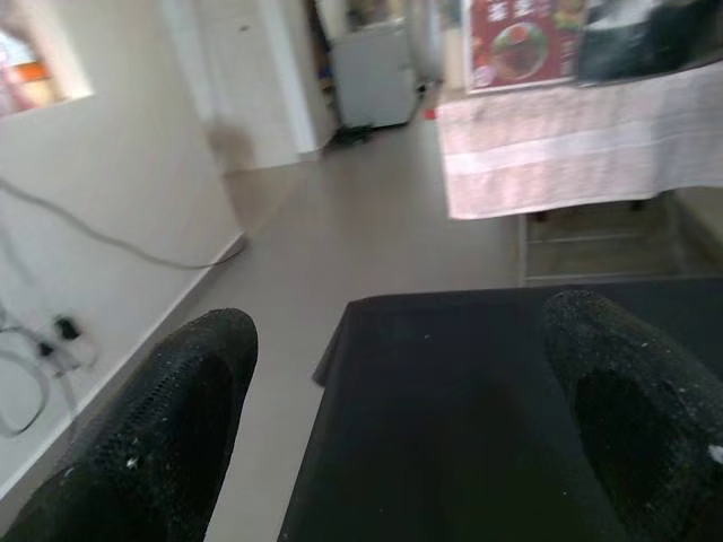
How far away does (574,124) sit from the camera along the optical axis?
0.742m

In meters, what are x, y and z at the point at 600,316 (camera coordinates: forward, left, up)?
(0.082, -0.042, -0.009)

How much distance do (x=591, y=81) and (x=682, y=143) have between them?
0.179m

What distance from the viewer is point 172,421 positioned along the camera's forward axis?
65mm

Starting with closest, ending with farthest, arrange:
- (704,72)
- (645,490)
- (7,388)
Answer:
(645,490)
(704,72)
(7,388)

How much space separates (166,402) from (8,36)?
5.027 ft

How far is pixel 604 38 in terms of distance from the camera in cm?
68.1

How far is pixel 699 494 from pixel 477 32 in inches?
31.48

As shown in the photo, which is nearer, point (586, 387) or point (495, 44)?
point (586, 387)

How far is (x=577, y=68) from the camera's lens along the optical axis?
70.8 cm

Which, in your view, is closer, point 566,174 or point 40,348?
point 566,174

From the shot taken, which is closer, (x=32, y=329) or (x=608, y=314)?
(x=608, y=314)

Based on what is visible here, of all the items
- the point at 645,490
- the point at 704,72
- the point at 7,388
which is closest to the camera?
the point at 645,490

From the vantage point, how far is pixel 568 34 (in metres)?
0.701

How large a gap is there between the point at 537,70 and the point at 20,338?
1226 millimetres

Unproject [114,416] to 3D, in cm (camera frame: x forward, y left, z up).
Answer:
(6.4, 3.5, -2.1)

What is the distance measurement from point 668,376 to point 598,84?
0.779 m

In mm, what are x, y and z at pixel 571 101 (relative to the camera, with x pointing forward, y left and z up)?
(726, -329, 265)

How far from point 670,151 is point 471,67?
0.348 meters

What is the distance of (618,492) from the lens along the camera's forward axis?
0.240 feet

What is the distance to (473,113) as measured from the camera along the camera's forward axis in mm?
765

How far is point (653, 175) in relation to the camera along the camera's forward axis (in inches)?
29.72

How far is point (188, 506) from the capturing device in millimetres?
68
